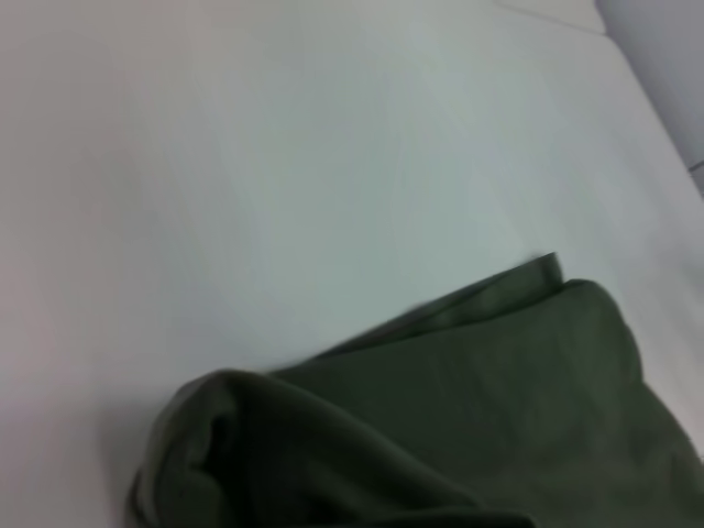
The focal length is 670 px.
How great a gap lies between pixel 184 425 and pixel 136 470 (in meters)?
0.023

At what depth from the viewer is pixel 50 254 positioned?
262 mm

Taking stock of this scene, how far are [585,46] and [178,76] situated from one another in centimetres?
60.0

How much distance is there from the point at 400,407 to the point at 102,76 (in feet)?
0.689

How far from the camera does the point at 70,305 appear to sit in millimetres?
258

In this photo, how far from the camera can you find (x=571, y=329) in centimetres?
46.3

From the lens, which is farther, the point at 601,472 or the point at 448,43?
the point at 448,43

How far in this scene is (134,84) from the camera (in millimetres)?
326

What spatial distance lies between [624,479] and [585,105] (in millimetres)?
424

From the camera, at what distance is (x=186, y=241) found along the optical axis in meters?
0.305

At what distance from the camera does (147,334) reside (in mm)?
273

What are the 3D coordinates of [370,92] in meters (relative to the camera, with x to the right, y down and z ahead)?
(0.017, -0.120, 0.456)

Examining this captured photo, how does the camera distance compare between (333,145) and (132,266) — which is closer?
(132,266)

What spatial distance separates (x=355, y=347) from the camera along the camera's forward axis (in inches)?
13.53

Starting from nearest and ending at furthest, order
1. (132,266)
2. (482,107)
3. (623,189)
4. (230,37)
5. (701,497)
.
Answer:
(132,266), (230,37), (701,497), (482,107), (623,189)

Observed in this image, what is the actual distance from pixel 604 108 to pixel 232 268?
1.876ft

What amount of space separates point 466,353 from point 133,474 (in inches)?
7.81

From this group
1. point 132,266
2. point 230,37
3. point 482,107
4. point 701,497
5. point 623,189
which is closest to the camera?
point 132,266

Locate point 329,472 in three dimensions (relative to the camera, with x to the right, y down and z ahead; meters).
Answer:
(-0.006, 0.080, 0.264)

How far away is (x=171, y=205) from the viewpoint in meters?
0.309

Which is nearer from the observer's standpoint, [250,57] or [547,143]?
[250,57]

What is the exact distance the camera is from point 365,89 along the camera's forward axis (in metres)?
0.454

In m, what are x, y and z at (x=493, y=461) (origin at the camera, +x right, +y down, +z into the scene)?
(0.077, 0.099, 0.347)
